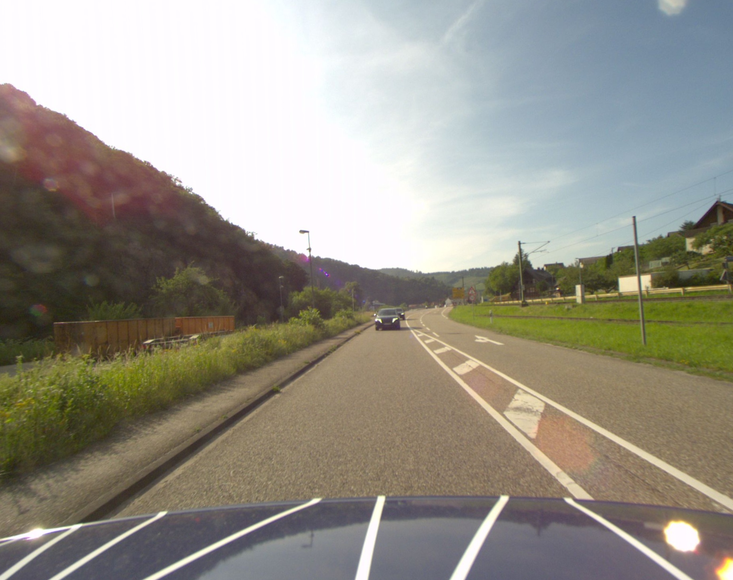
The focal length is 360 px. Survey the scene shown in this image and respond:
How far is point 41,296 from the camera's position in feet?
245

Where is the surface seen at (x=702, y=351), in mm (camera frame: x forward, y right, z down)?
(9132, 8911, 1623)

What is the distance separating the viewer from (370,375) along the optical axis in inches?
369

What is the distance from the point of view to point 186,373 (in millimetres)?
7425

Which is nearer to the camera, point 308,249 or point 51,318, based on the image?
point 308,249

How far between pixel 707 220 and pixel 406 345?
288ft

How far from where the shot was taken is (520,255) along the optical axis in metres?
42.2

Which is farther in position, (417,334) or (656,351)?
(417,334)

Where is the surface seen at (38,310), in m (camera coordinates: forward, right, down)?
(75.85, -65.40, 4.20)

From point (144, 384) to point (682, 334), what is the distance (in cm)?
1492

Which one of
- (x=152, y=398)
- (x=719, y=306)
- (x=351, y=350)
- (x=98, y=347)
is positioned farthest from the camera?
(x=98, y=347)

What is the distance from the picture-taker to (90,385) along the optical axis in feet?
17.4

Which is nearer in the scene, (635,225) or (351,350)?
(635,225)

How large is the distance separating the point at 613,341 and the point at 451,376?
21.3 feet

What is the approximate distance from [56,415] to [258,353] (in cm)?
687

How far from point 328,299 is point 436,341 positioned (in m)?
54.6

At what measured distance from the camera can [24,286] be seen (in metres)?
79.9

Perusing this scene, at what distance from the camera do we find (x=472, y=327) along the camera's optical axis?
2742cm

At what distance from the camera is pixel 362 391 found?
24.8 ft

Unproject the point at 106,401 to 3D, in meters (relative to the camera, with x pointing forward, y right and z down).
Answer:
(5.17, -3.61, 1.57)

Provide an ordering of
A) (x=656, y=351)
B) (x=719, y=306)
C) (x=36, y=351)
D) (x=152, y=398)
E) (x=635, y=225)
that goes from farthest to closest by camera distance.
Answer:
(x=36, y=351), (x=719, y=306), (x=635, y=225), (x=656, y=351), (x=152, y=398)

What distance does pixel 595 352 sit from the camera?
10.8m

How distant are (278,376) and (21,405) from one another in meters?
4.87
